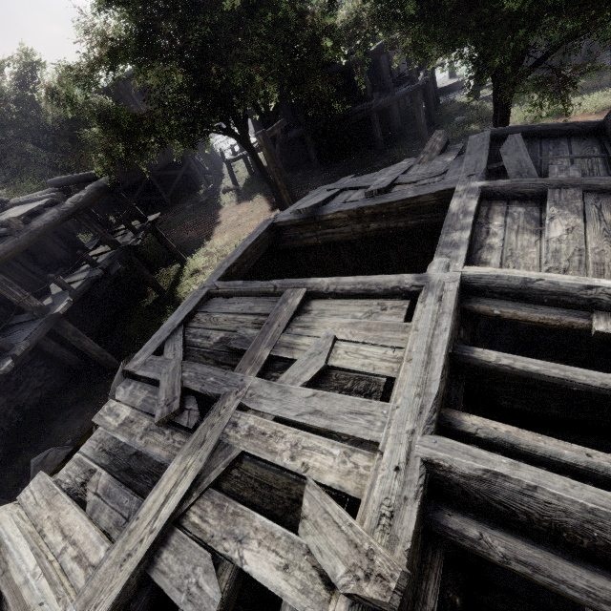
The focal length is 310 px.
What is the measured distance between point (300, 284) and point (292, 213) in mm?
3263

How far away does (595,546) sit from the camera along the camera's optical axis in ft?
6.46

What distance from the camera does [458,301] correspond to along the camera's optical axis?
3.62 metres

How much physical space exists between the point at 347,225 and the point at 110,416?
18.3 ft

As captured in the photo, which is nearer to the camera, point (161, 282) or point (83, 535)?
point (83, 535)

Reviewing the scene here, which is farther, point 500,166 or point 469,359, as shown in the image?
point 500,166

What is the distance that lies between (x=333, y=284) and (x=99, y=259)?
1228 centimetres

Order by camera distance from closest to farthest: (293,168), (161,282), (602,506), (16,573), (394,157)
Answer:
1. (602,506)
2. (16,573)
3. (161,282)
4. (394,157)
5. (293,168)

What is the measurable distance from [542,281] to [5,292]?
12.8m

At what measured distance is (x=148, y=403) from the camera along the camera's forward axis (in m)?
4.41

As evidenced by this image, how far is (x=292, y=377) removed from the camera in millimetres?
3621

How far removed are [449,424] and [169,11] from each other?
13.0m

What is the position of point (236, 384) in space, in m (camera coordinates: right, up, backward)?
(-0.88, -1.00, -3.88)

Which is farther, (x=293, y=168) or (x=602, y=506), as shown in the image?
(x=293, y=168)

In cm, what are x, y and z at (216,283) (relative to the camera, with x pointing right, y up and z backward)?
(-182, 46, -622)

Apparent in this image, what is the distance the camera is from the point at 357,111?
17.7 m

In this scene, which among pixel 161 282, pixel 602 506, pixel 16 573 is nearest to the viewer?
pixel 602 506

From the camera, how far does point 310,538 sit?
2.38m

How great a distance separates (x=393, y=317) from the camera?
12.5 feet

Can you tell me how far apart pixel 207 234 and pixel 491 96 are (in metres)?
19.0

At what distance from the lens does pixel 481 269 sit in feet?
12.1

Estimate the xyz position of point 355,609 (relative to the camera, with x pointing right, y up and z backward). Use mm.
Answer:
(318, -1930, -1939)

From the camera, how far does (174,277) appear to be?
1544 cm
